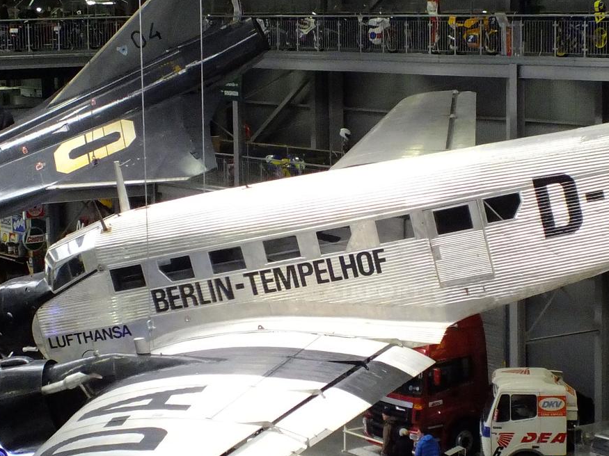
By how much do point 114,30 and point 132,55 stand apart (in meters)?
13.7

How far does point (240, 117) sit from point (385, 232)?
2152cm

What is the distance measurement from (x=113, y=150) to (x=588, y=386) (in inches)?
474

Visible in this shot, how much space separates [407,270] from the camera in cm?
1718

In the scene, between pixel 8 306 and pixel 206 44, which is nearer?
pixel 8 306

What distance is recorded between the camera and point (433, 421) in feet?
88.8

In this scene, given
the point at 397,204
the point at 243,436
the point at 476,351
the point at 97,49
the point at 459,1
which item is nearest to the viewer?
the point at 243,436

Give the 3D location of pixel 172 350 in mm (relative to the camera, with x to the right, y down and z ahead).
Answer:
(-1667, 1568, 17514)

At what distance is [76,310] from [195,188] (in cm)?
1841

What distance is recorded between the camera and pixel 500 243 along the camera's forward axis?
55.1 feet

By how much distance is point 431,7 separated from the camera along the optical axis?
31868mm

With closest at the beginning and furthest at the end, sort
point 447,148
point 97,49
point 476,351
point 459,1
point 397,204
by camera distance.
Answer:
point 397,204, point 447,148, point 476,351, point 459,1, point 97,49

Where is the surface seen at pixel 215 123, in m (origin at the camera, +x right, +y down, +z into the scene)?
(-2.64, -3.12, 41.35)

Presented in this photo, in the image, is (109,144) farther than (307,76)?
No

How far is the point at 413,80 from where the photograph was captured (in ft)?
116

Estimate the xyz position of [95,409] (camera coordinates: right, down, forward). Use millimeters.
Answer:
(-2392, 2091, 15878)

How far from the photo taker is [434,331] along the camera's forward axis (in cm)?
1711

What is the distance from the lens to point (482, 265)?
55.5ft

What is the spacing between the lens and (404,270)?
17186mm

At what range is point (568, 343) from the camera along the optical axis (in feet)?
104

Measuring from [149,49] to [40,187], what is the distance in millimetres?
3881

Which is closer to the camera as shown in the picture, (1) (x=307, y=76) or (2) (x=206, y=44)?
(2) (x=206, y=44)

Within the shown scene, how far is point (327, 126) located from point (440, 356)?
508 inches
